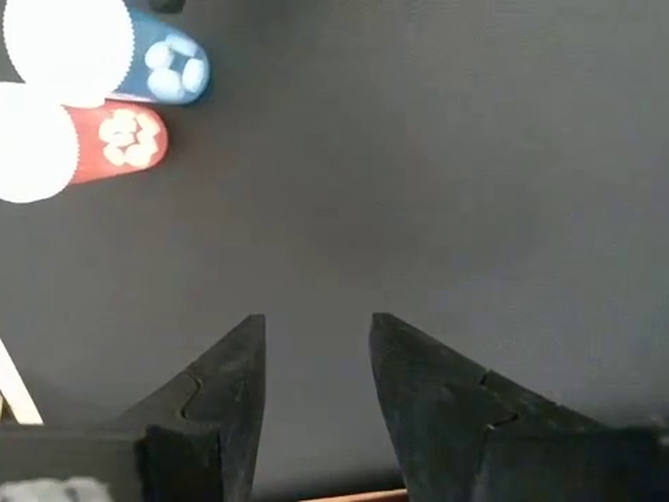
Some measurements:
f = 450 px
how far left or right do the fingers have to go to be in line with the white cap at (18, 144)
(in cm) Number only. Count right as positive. -6.9
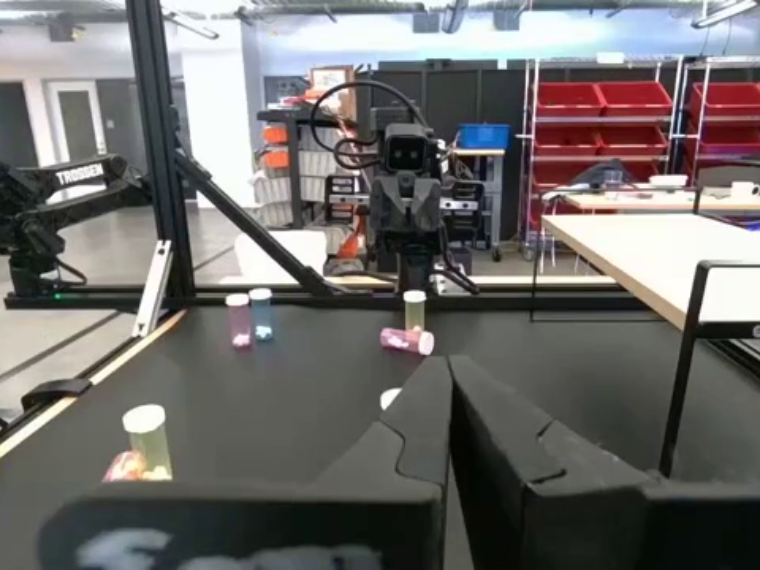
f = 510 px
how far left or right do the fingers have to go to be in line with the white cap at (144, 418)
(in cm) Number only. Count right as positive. -18.6
